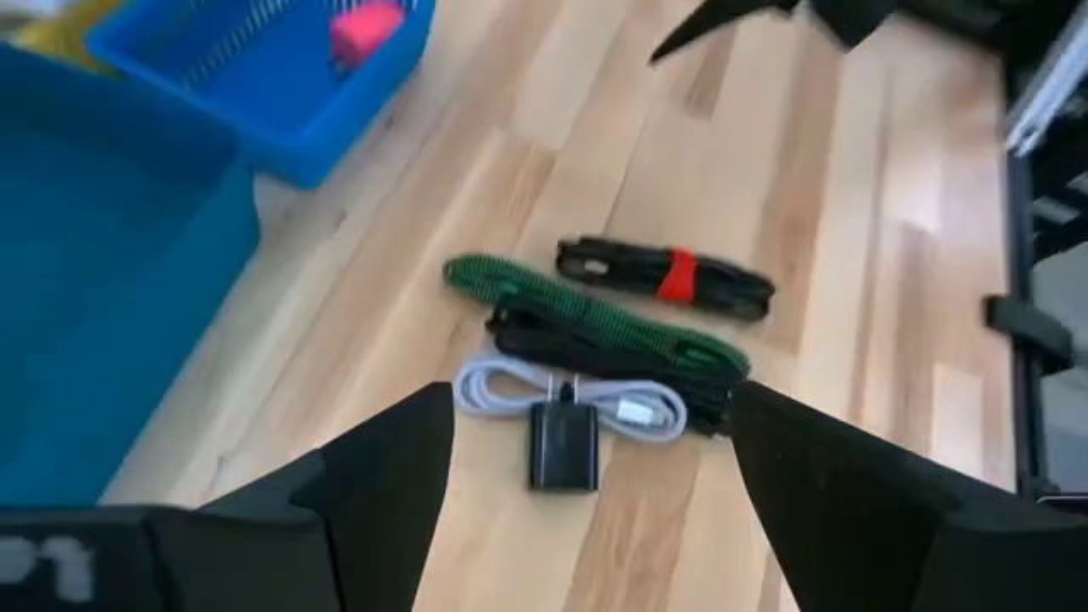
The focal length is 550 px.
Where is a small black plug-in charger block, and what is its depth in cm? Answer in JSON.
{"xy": [561, 417], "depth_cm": 25.0}
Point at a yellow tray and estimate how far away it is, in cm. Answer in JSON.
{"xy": [51, 36], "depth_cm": 25.1}
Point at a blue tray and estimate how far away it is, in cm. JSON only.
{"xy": [255, 73], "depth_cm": 32.8}
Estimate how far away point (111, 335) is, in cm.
19.5
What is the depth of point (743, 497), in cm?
28.2
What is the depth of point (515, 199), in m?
0.33
